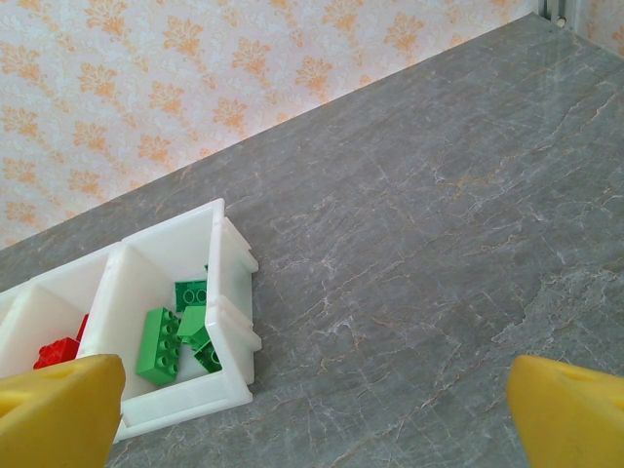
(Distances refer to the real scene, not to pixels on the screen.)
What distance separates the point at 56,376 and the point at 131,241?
0.331 meters

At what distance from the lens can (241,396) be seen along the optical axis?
0.913 ft

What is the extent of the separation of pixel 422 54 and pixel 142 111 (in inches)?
16.91

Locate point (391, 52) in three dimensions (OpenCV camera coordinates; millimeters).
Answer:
(112, -265, 563)

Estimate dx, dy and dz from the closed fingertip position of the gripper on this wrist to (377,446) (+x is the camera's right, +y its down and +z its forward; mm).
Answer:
(41, 108, 159)

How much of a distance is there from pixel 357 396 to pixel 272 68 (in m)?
0.466

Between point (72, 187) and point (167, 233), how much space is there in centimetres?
39.3

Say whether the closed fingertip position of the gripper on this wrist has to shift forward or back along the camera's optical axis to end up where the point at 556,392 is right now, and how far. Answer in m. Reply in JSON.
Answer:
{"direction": "back", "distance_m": 0.017}

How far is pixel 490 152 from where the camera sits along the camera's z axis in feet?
1.254

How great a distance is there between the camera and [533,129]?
0.380 metres

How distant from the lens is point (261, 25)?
520 mm

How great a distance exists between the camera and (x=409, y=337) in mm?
292

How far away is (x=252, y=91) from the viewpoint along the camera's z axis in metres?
0.578

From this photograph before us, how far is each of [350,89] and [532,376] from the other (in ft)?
1.820

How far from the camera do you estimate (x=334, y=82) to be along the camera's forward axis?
1.912 feet

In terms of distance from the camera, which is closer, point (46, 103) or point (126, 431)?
point (126, 431)

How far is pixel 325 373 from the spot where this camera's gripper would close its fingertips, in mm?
220

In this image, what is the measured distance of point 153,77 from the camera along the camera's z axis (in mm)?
548

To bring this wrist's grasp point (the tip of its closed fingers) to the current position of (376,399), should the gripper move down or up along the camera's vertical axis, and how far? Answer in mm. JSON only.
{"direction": "down", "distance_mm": 85}

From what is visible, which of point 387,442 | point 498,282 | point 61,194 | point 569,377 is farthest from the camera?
point 61,194

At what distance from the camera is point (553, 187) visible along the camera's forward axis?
1.075 ft

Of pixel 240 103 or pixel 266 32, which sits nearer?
pixel 266 32

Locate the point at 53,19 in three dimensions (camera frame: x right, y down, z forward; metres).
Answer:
(-0.338, -0.272, 0.485)

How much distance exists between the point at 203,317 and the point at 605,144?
39.0 cm

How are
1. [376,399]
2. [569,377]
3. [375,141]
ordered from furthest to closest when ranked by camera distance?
1. [375,141]
2. [376,399]
3. [569,377]

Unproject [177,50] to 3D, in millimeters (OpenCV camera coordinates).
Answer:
(-192, -252, 527)

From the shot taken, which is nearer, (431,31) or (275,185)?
(275,185)
